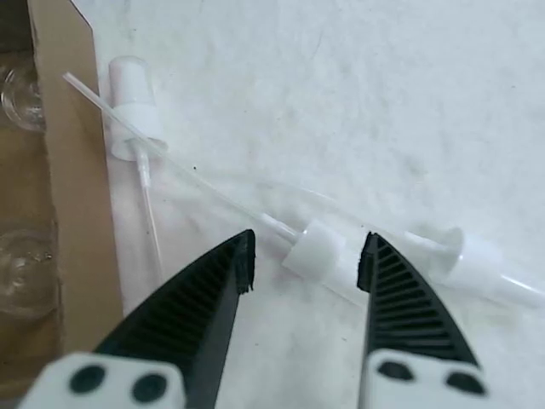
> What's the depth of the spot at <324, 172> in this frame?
178 millimeters
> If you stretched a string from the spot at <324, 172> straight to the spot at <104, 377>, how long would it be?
127 millimeters
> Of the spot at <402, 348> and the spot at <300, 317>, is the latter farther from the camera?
Yes
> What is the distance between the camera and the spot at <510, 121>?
179 millimeters
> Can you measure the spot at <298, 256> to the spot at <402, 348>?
70 millimeters
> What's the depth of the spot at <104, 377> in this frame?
73 millimeters
